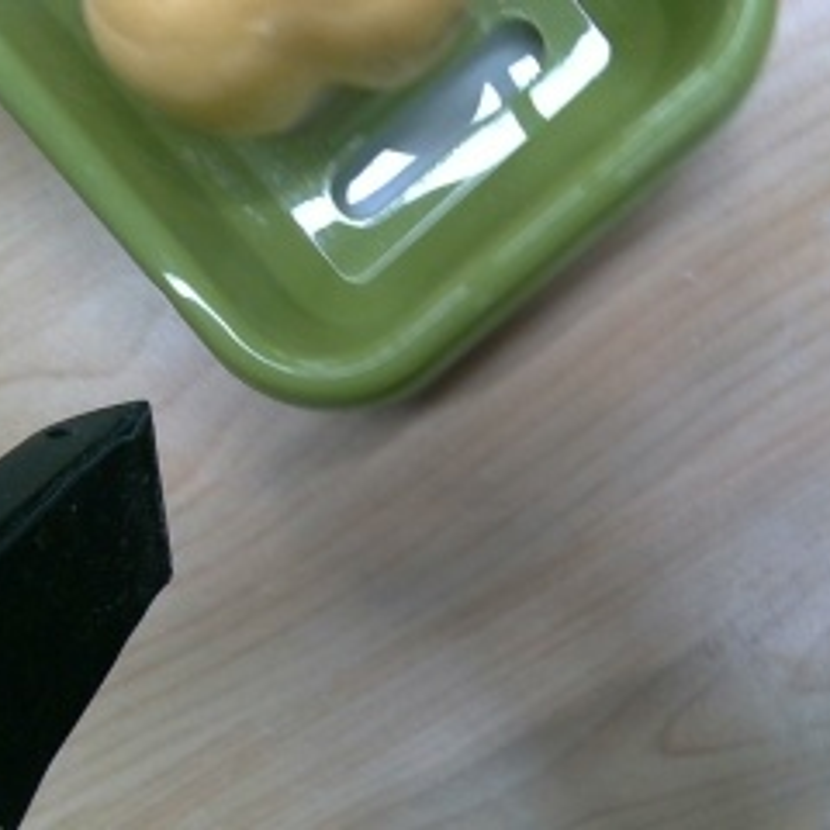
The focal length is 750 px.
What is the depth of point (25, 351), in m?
0.14
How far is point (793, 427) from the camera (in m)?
0.13
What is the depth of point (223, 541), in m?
0.15
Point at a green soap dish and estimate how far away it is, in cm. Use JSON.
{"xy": [340, 243], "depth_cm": 13.1}
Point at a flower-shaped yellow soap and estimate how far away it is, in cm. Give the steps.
Location: (233, 60)
Opposite edges: (112, 67), (427, 67)
Apparent span = 427 - 112 = 315 px
True span ≈ 4.3 cm
Depth = focal length * true span / apparent span = 750 * 4.3 / 315 = 10.2 cm
